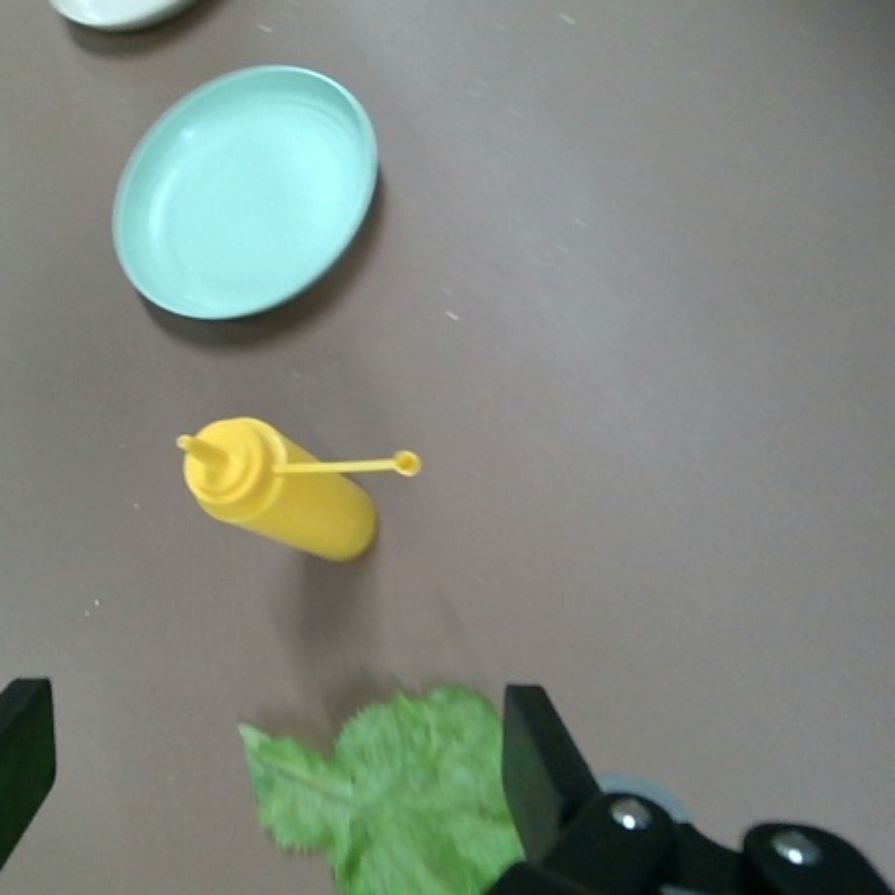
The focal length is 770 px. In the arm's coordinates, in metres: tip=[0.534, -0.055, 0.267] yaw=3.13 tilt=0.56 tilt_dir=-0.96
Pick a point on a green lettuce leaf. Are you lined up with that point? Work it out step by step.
Green lettuce leaf: pixel (391, 796)
Where the gripper would land: (488, 688)
Offset right in the image ~ -0.052 m
Offset up in the image ~ -0.053 m
Image right, in the arm's axes = (cos(yaw), sin(yaw)) = (cos(3.13), sin(3.13)) = (-1.000, 0.012)
Image up, in the arm's axes = (-sin(yaw), cos(yaw)) = (-0.012, -1.000)
Move = offset right * image right + offset up * image up = -0.052 * (-1.000, 0.012) + (-0.053) * (-0.012, -1.000) = (0.053, 0.052) m
Target = tip + move = (0.534, -0.055) + (0.053, 0.052) = (0.587, -0.003) m
Length of the move = sqrt(0.053**2 + 0.052**2) = 0.074 m
Lined up (within 0.02 m)? 0.074 >= 0.02, so no
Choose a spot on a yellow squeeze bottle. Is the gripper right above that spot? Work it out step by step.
Yellow squeeze bottle: pixel (282, 495)
Where the gripper would land: (488, 688)
Offset right in the image ~ -0.064 m
Offset up in the image ~ 0.083 m
Image right, in the arm's axes = (cos(yaw), sin(yaw)) = (cos(3.13), sin(3.13)) = (-1.000, 0.012)
Image up, in the arm's axes = (-sin(yaw), cos(yaw)) = (-0.012, -1.000)
Move = offset right * image right + offset up * image up = -0.064 * (-1.000, 0.012) + 0.083 * (-0.012, -1.000) = (0.063, -0.084) m
Target = tip + move = (0.534, -0.055) + (0.063, -0.084) = (0.597, -0.139) m
Length of the move = sqrt(0.063**2 + (-0.084)**2) = 0.105 m
Lined up (within 0.02 m)? 0.105 >= 0.02, so no
